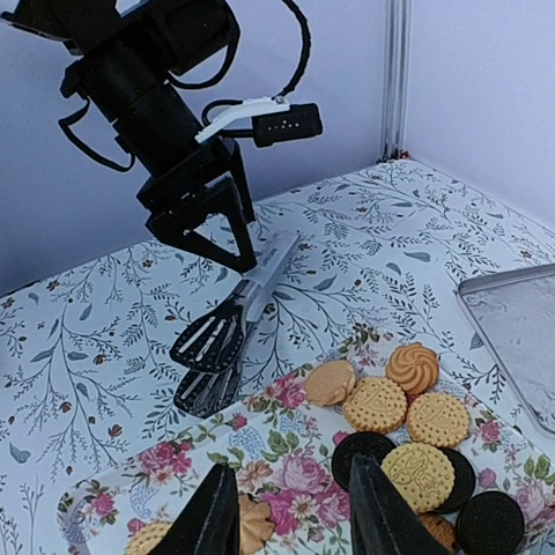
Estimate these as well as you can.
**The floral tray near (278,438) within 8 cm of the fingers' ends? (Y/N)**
N

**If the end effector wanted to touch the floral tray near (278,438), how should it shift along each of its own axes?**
left: 0.8 cm, then down: 12.9 cm, then forward: 12.6 cm

